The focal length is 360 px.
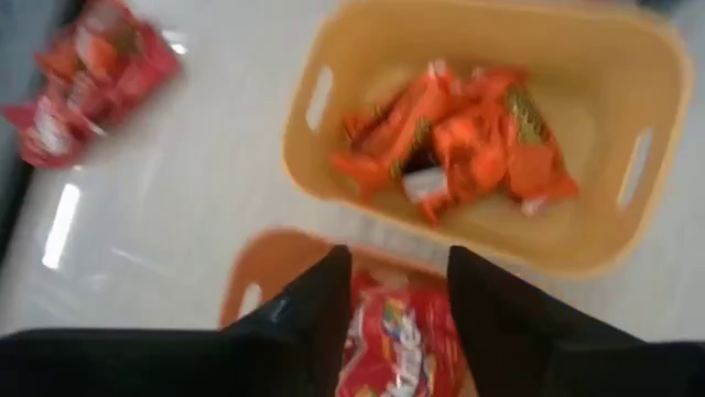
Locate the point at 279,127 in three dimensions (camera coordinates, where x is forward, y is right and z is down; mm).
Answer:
(251, -54, -53)

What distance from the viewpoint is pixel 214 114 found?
0.272m

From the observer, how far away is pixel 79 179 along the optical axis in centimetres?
31.1

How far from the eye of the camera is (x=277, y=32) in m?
0.264

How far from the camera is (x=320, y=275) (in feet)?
0.274

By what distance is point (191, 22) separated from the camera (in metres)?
0.294

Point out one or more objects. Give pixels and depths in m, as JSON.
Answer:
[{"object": "yellow tray", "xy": [320, 175], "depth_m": 0.183}, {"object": "orange tray", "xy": [263, 287], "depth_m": 0.192}]

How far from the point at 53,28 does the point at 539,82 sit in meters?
0.417

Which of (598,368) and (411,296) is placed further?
(411,296)

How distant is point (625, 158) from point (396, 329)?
0.122m

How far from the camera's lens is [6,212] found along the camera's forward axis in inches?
12.79

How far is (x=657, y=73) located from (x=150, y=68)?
325 millimetres

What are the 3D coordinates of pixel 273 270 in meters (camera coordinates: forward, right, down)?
(0.192, -0.044, 0.037)

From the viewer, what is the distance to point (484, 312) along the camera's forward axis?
0.254 feet

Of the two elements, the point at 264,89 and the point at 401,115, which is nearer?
the point at 401,115

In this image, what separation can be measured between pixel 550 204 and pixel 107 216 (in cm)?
32.6

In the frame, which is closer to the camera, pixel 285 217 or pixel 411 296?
pixel 411 296

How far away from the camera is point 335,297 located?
7.9 centimetres
